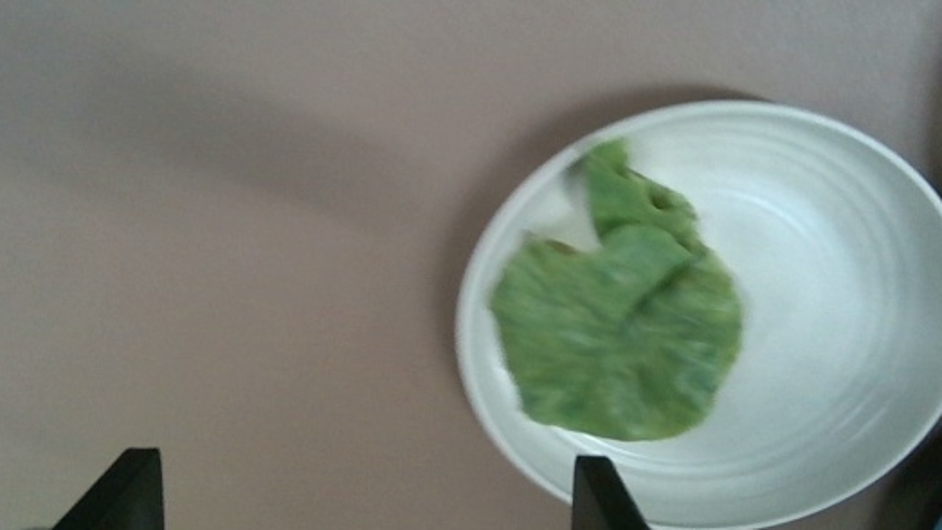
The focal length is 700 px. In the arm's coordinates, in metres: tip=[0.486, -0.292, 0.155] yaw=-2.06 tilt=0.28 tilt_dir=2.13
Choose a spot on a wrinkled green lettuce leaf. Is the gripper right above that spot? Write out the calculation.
Wrinkled green lettuce leaf: pixel (620, 332)
Going straight down, the gripper lands at: (439, 249)
Offset right in the image ≈ 0.079 m
Offset up in the image ≈ -0.028 m
Image right, in the arm's axes = (cos(yaw), sin(yaw)) = (cos(-2.06), sin(-2.06)) = (-0.470, -0.883)
Image up, in the arm's axes = (-sin(yaw), cos(yaw)) = (0.883, -0.470)
Move = offset right × image right + offset up × image up = 0.079 × (-0.470, -0.883) + (-0.028) × (0.883, -0.470) = (-0.062, -0.057) m
Goal = tip + move = (0.486, -0.292) + (-0.062, -0.057) = (0.424, -0.349) m
Distance to move = √((-0.062)² + (-0.057)²) = 0.084 m
Lined up (within 0.02 m)? 0.084 ≥ 0.02, so no
